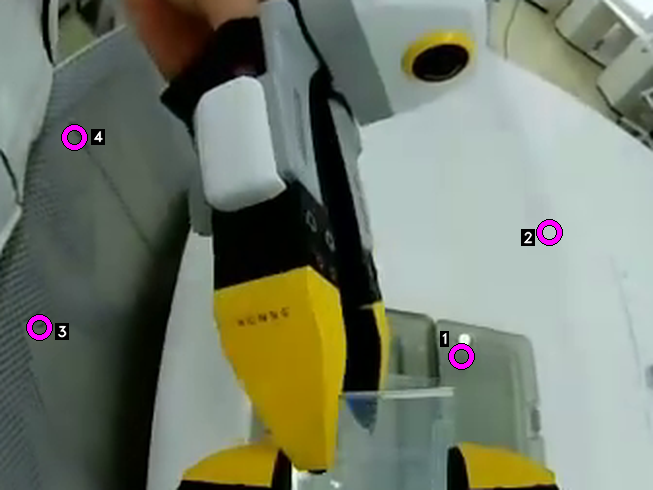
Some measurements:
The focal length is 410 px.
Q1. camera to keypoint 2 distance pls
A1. About 49.0cm.

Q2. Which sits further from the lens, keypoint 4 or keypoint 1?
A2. Keypoint 1.

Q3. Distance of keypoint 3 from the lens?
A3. About 19.3cm.

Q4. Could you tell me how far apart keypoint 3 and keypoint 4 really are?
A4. About 11.7cm.

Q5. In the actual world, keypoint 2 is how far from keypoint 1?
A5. About 27.4cm.

